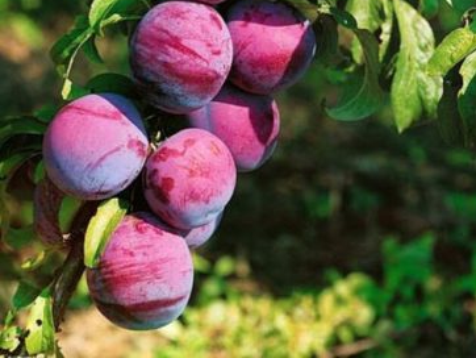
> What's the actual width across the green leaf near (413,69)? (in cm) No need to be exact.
The physical width of the green leaf near (413,69) comes out to 2 cm.
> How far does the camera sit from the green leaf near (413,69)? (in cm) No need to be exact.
The distance between the lens and the green leaf near (413,69) is 74 cm.
